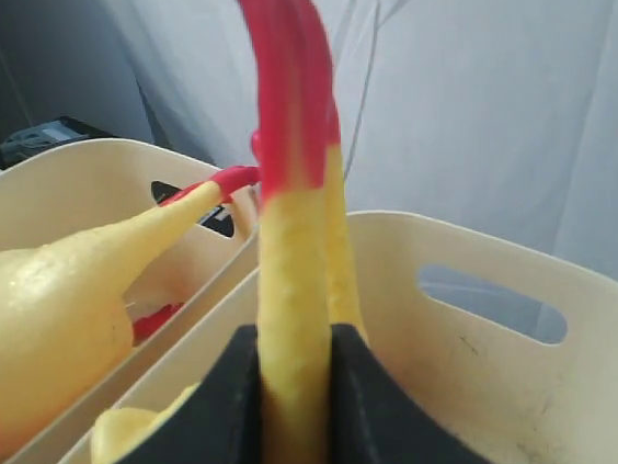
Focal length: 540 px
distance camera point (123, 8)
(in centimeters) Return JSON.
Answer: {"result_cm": 78.8}
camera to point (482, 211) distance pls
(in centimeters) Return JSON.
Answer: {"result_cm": 41.6}
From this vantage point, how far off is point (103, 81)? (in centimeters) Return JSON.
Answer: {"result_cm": 100.1}
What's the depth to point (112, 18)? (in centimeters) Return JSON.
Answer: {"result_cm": 83.9}
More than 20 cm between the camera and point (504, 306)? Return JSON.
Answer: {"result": true}
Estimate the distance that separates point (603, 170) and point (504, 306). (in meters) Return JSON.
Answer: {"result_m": 0.132}
